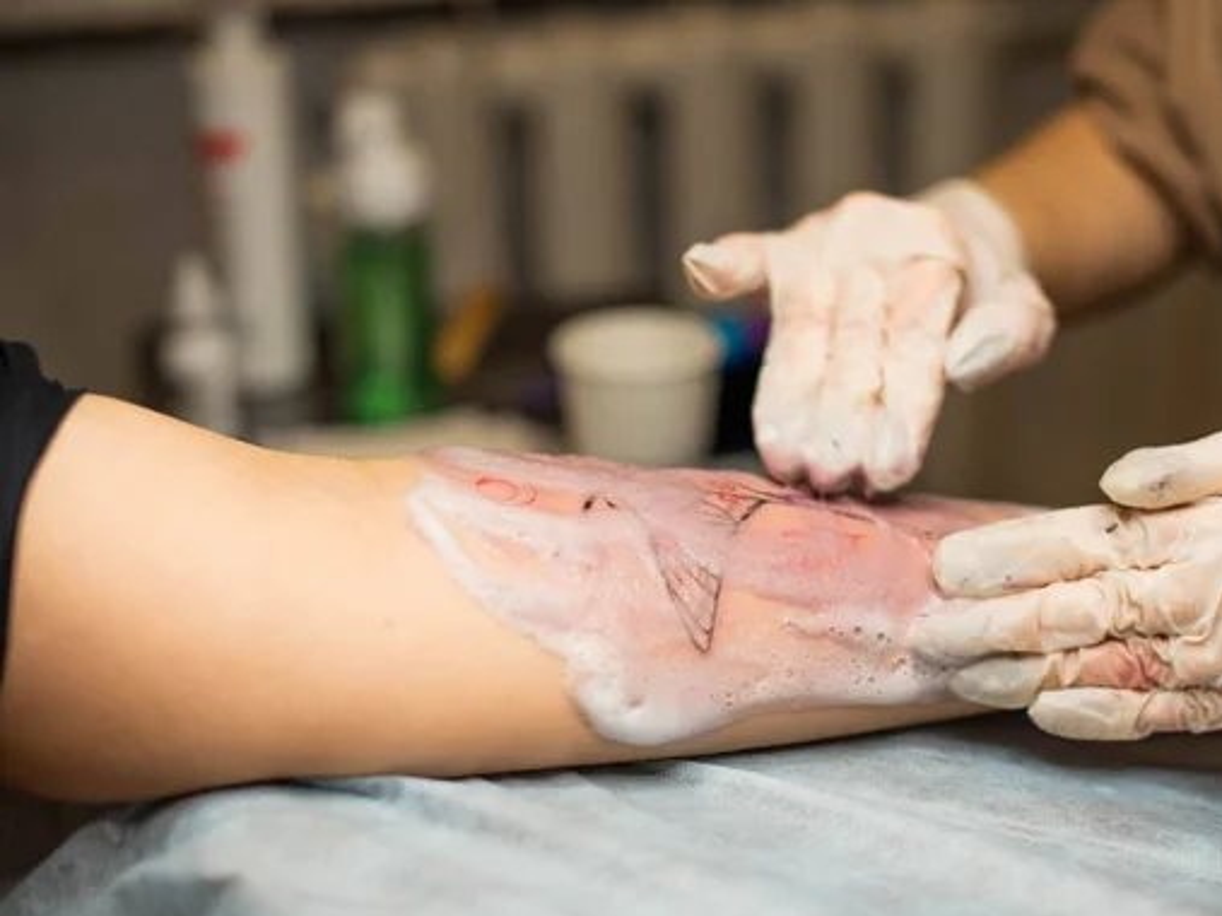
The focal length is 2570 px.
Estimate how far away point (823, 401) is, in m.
0.982
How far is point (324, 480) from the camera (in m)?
0.900
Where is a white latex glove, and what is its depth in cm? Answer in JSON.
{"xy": [876, 329], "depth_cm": 100.5}
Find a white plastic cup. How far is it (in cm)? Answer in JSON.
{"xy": [639, 384], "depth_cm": 127.7}
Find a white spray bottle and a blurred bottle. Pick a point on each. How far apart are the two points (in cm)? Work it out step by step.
White spray bottle: at (201, 353), depth: about 136.0 cm
Blurred bottle: at (384, 268), depth: about 137.8 cm
Offset in the image plane: about 10.5 cm
Depth offset = 137.8 - 136.0 = 1.8 cm
Straight-line distance = sqrt(offset in the image plane^2 + depth offset^2) = sqrt(10.5^2 + 1.8^2) = 10.7 cm
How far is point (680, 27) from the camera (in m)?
1.617
